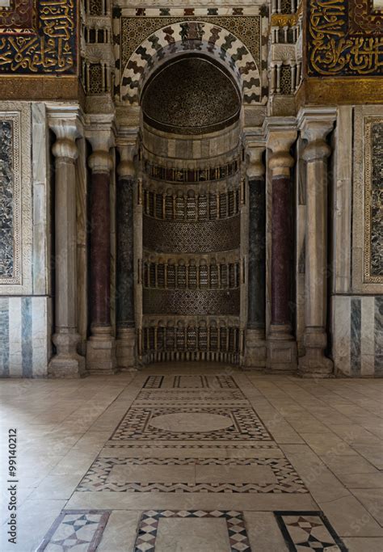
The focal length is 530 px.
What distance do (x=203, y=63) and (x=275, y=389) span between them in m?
6.34

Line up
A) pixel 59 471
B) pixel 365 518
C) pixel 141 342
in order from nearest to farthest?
pixel 365 518, pixel 59 471, pixel 141 342

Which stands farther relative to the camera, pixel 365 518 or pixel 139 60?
pixel 139 60

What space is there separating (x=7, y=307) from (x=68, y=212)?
1601 mm

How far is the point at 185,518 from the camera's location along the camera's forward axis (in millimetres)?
2602

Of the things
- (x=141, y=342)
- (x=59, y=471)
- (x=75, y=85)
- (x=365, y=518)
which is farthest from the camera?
(x=141, y=342)

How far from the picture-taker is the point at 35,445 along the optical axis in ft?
12.6

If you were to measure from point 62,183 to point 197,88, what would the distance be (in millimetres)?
4125

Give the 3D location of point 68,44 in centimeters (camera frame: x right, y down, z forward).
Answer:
(-177, -332, 761)

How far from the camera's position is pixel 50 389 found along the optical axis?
21.2 ft

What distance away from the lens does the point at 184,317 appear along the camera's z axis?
34.0 feet

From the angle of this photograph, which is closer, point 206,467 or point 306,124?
point 206,467

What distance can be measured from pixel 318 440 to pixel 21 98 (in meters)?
6.09

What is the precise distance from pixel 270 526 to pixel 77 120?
652 centimetres

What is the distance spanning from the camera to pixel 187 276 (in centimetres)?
1052

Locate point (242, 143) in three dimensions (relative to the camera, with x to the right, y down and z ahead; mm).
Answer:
(885, -2323, 9273)

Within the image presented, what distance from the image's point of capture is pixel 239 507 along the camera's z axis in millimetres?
2736

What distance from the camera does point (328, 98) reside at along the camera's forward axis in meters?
7.61

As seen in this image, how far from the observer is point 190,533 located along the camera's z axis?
2.45m

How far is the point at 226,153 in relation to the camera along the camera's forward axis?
33.8 feet

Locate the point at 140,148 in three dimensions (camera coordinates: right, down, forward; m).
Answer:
(-0.91, -2.26, 9.35)

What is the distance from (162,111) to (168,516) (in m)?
9.10

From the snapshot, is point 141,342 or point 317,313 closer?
point 317,313
